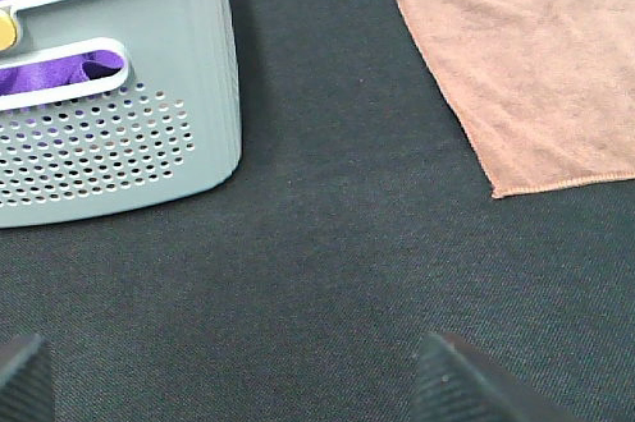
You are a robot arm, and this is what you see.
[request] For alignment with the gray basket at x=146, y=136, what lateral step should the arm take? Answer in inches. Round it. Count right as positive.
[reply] -2
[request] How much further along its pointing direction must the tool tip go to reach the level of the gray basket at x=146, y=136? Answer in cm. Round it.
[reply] 30
